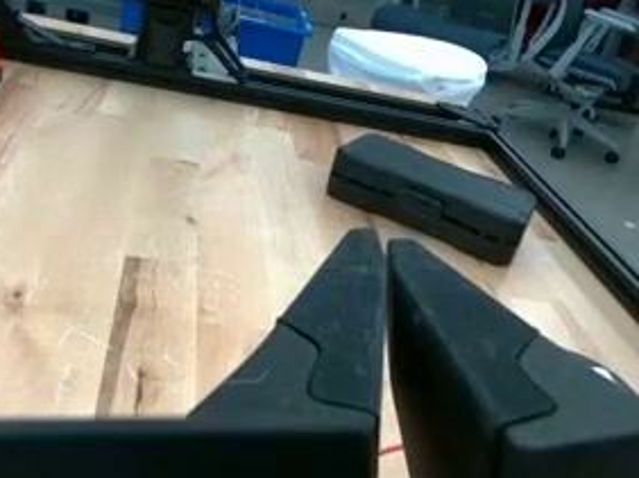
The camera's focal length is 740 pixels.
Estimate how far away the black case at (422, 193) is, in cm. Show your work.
True size ≈ 15.5 cm
Endpoints: (335, 158), (522, 233)
Size in the image = sqrt((522 - 335)^2 + (233 - 158)^2) = 201 px
Distance = focal length * true size / size in the image = 740 * 15.5 / 201 = 57.1 cm
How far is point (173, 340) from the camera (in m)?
0.38
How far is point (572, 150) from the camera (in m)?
3.76
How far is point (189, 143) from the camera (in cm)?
62.7
